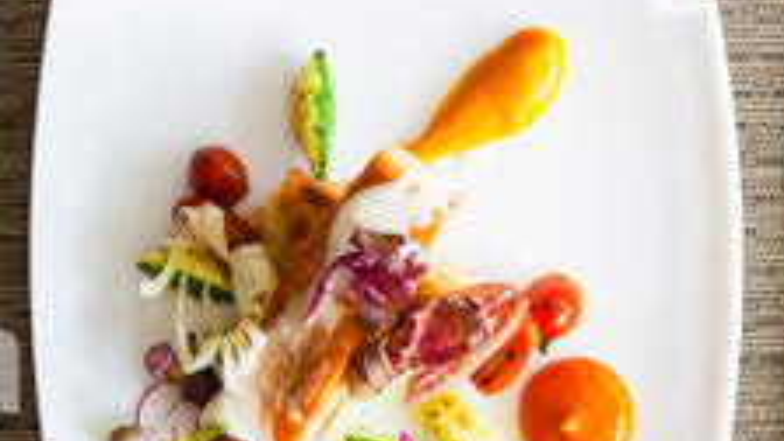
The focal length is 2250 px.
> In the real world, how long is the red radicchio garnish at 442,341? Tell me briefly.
I'd guess 64 millimetres.
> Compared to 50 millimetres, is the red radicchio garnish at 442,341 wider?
no
